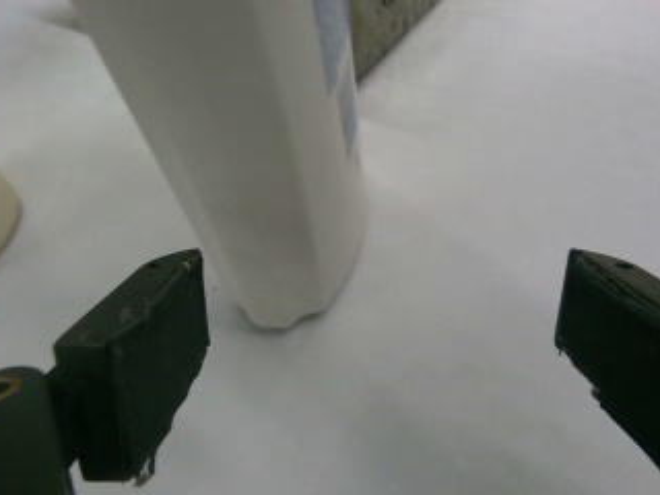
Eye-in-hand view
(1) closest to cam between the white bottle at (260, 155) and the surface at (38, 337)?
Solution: The white bottle at (260, 155), by the look of it.
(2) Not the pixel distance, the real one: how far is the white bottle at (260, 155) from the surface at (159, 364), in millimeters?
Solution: They're about 62 mm apart.
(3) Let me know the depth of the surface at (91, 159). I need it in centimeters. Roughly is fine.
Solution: Somewhere near 25 cm.
